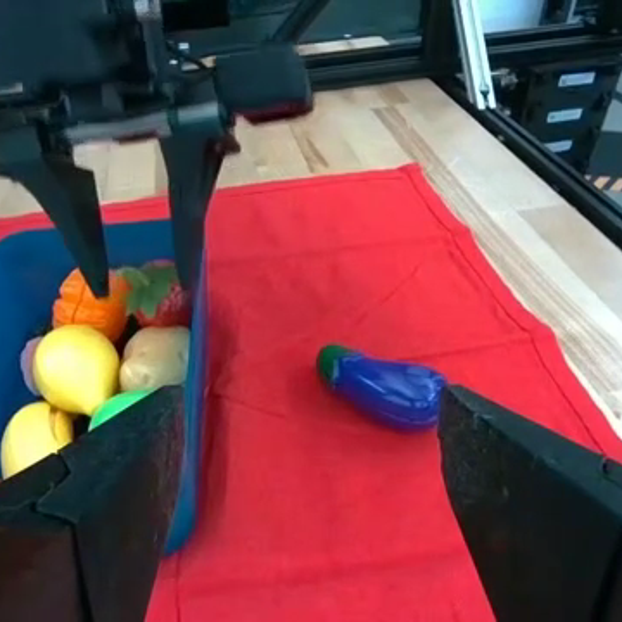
### Which is more close to camera, the strawberry @ <159, 303> or the red cloth @ <348, 266>?
The strawberry

### How wide do my fingers need to spread to hold the yellow plastic toy lemon @ <75, 368>?
0.041 m

### Can you estimate how far the yellow plastic toy lemon @ <75, 368> is from the red cloth @ <348, 266>?
0.202 m

### Determine the physical width of the strawberry @ <159, 303>.
0.031 m

